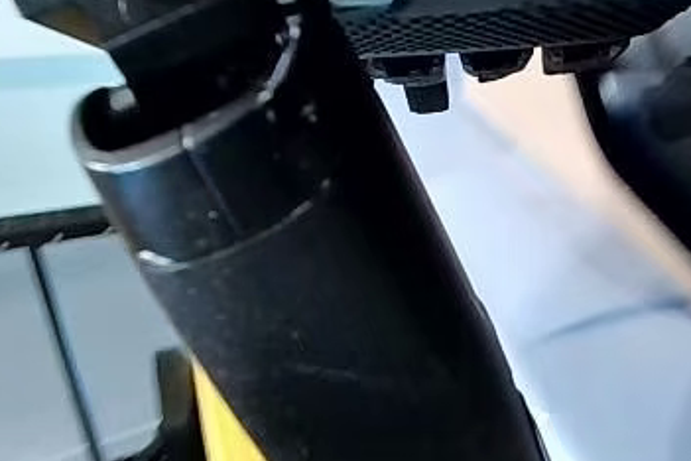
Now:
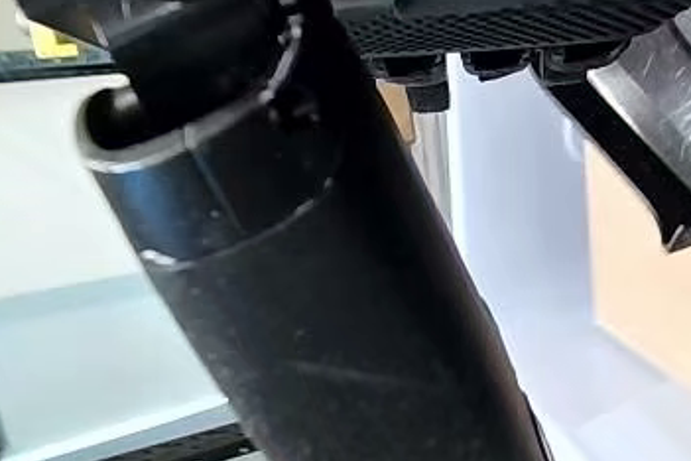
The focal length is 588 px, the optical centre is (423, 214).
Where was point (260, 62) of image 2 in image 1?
on the gripper
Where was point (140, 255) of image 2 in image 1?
on the gripper
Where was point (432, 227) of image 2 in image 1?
on the gripper
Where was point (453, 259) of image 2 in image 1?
on the gripper
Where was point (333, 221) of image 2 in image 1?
on the gripper
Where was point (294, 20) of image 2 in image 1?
on the gripper
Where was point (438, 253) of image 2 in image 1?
on the gripper
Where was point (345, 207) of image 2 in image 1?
on the gripper
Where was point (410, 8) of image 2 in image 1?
on the gripper
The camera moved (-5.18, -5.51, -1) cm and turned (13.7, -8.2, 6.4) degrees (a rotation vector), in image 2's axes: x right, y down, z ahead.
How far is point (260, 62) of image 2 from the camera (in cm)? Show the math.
Same point in image 1: it moves with the camera, so can't triangulate
Estimated depth ≈ 5.5 cm
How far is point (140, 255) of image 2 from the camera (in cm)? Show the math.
Same point in image 1: it moves with the camera, so can't triangulate
Estimated depth ≈ 6.0 cm
